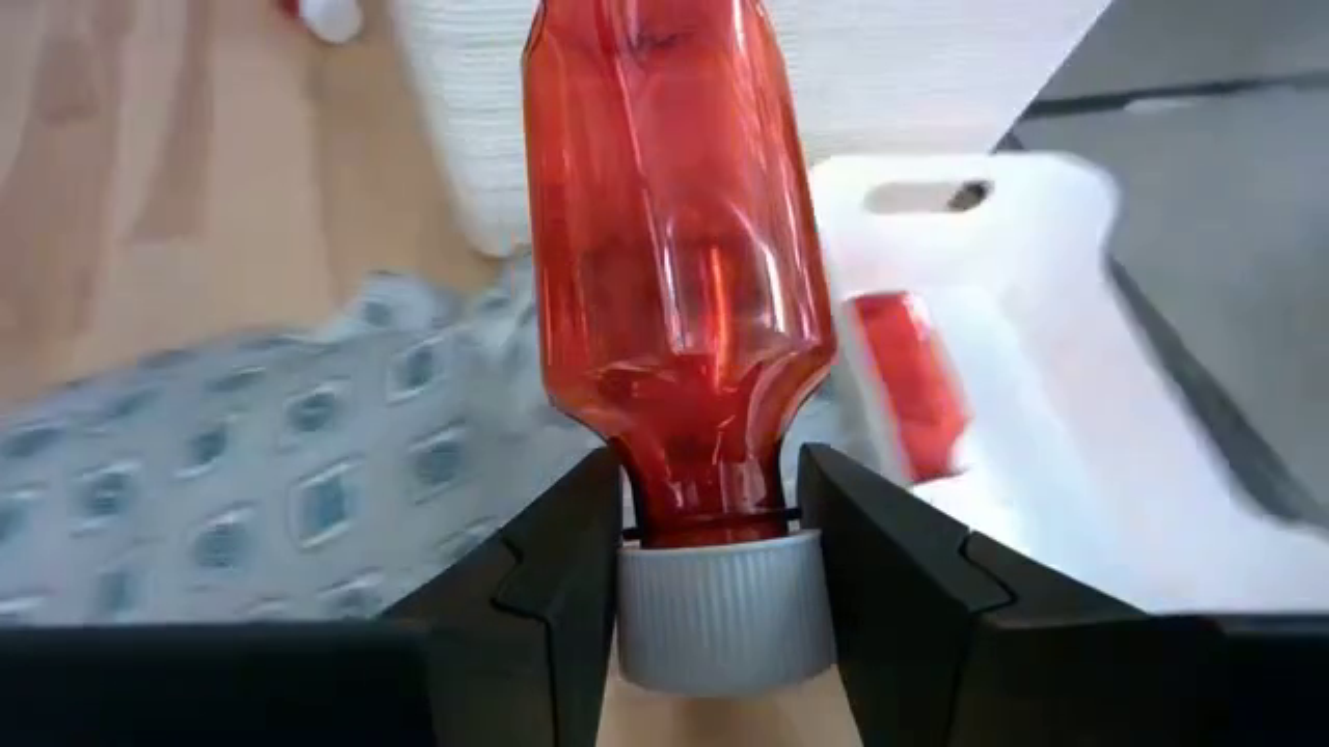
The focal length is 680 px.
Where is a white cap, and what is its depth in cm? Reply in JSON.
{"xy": [707, 609], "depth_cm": 8.2}
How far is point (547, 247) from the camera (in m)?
0.097
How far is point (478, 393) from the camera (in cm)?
19.6
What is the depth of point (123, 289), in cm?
29.8
